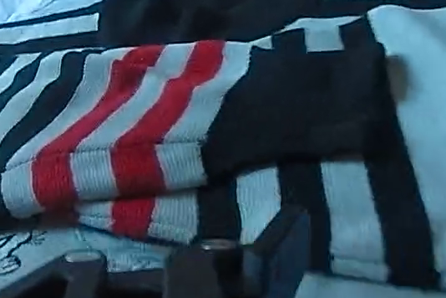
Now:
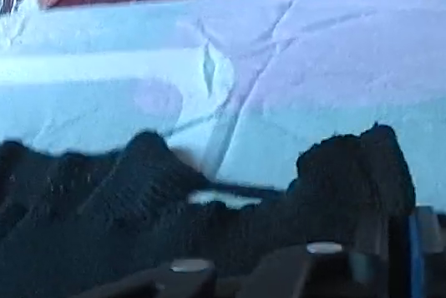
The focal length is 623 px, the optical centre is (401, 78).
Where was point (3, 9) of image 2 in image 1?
out of view
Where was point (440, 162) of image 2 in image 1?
out of view
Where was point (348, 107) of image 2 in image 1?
out of view
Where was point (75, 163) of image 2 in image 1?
out of view
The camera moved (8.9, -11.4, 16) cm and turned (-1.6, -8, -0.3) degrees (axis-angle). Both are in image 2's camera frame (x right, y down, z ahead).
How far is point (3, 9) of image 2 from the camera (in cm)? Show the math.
Same point in image 1: out of view, so can't triangulate
Estimated depth ≈ 97.1 cm
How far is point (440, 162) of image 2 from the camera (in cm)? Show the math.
Same point in image 1: out of view, so can't triangulate
Estimated depth ≈ 22.4 cm
